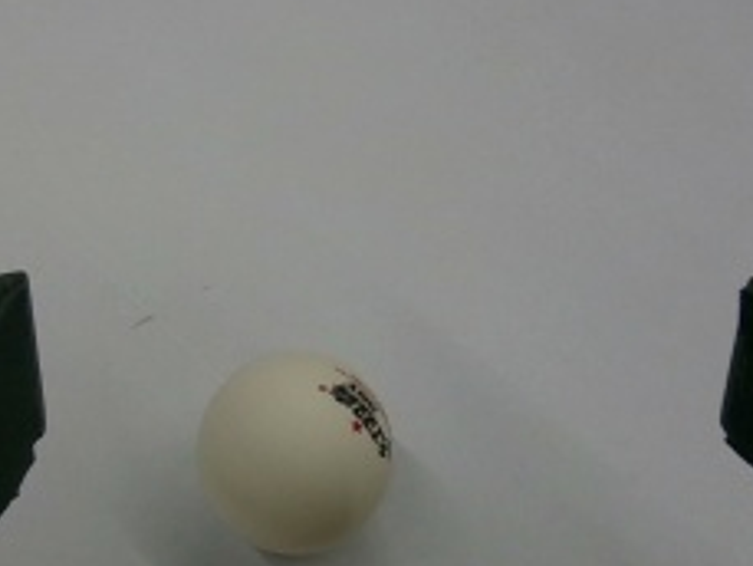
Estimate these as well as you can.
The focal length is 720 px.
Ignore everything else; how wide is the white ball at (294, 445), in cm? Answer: I'd put it at 3.7cm.
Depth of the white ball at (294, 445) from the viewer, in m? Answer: Roughly 0.131m.
